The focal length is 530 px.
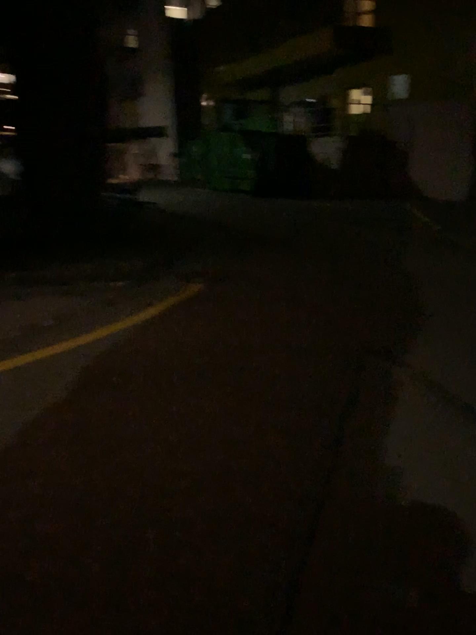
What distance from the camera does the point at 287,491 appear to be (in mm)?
2471

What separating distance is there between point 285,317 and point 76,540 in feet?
10.5

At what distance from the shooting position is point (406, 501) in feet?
7.91

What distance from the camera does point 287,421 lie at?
3107 millimetres

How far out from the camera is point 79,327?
4.65 m

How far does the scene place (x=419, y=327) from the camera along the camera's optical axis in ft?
15.6

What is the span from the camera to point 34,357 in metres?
3.97

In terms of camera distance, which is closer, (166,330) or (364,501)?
(364,501)

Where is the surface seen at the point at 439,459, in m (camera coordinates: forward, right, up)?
(2.74, 1.05, -0.77)

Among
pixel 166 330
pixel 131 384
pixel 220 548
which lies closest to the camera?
pixel 220 548

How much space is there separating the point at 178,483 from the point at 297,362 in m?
1.70

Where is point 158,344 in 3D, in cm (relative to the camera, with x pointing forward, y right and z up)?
(432, -64, -28)

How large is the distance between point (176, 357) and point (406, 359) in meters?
1.77

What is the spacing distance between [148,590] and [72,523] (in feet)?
1.68

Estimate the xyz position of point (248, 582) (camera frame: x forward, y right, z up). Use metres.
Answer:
(1.93, 0.04, -0.99)

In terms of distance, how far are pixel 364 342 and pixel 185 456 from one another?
2.17 m

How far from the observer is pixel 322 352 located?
418 centimetres

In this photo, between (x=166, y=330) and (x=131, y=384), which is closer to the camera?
(x=131, y=384)

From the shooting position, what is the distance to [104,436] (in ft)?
9.52

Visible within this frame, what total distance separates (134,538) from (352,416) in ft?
5.09

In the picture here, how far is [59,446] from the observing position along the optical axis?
2783 millimetres

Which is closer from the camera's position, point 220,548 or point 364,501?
point 220,548

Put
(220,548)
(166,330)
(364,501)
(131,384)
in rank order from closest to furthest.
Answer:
(220,548), (364,501), (131,384), (166,330)
